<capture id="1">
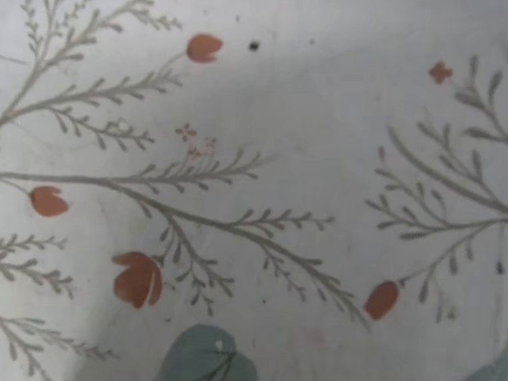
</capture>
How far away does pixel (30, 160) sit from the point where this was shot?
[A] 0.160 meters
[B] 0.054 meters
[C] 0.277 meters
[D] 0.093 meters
D
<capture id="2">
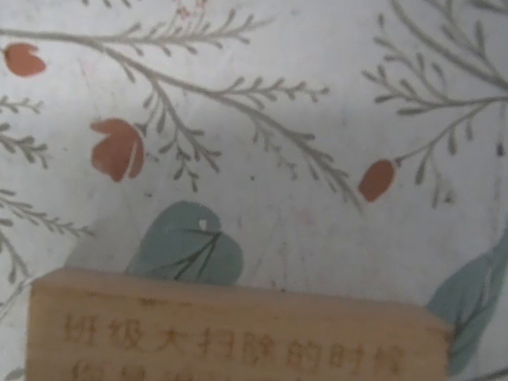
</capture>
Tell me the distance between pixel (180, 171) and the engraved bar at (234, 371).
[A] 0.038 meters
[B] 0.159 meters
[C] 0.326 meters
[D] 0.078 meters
A
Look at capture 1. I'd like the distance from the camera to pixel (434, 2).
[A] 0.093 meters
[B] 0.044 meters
A
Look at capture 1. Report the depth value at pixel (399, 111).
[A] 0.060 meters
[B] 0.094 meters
B
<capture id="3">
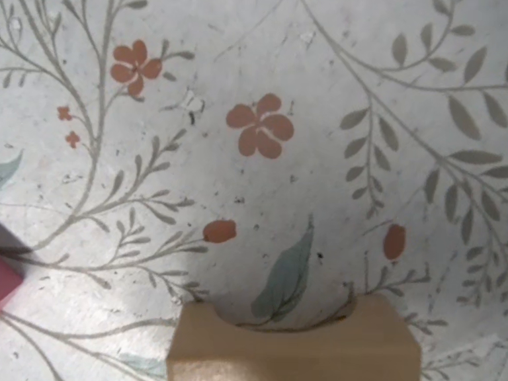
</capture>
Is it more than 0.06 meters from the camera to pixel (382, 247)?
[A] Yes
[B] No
A
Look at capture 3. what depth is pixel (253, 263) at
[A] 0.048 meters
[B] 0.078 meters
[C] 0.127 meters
C
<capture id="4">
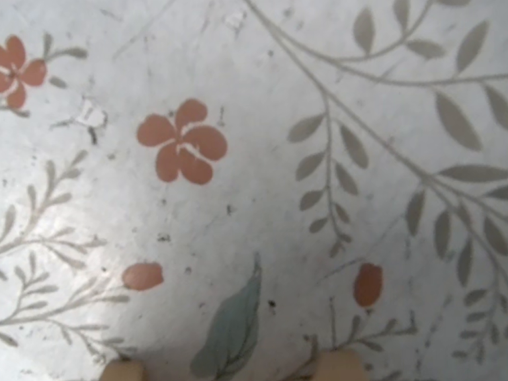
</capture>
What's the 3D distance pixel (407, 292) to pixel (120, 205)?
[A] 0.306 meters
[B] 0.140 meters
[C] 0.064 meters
C
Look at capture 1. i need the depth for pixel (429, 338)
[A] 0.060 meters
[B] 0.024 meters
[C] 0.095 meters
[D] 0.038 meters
C
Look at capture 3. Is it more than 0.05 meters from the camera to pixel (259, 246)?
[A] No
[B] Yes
B
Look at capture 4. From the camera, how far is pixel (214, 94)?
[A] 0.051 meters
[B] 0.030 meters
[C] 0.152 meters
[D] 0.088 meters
D
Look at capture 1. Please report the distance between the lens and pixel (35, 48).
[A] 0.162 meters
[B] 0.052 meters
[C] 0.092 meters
C
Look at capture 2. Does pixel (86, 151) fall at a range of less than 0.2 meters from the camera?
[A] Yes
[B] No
A
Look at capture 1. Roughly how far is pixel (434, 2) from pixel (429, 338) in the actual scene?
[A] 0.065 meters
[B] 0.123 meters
A
